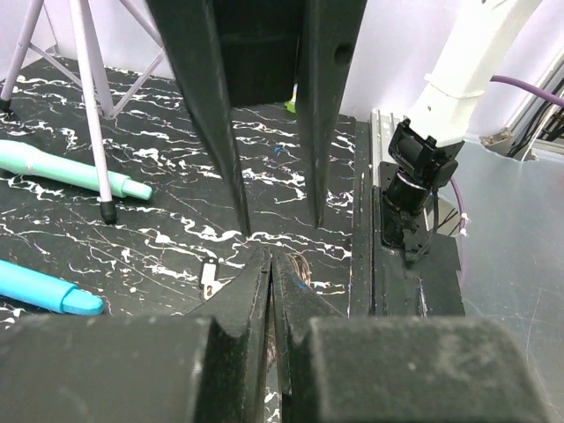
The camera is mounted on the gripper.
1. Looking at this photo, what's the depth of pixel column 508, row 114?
Looks like 72 centimeters.
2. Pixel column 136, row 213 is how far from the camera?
Its depth is about 48 centimeters.
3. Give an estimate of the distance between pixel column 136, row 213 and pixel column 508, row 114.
Somewhere around 76 centimeters.
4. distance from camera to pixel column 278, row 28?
About 16 centimeters.
